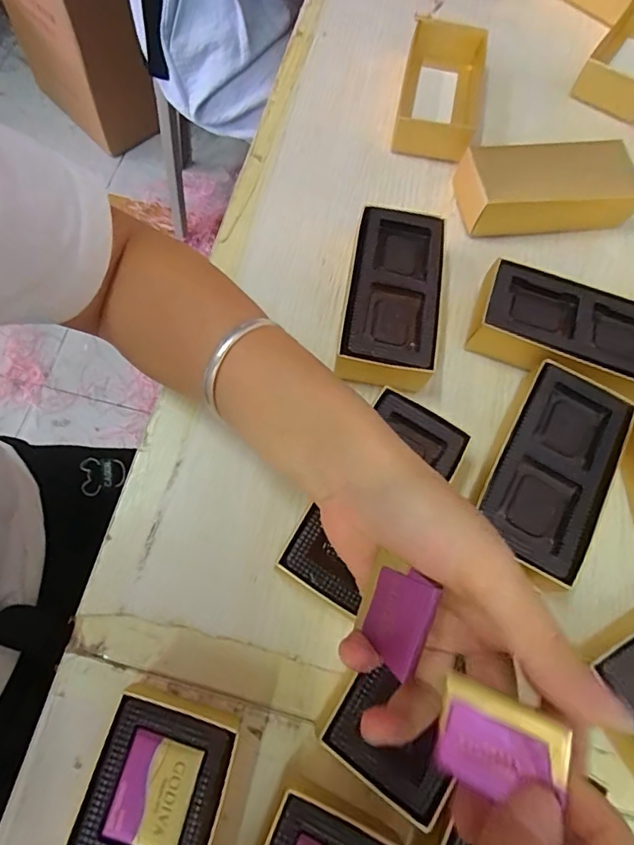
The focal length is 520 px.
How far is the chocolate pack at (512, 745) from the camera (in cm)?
16.8
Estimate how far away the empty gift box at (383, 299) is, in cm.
32.6
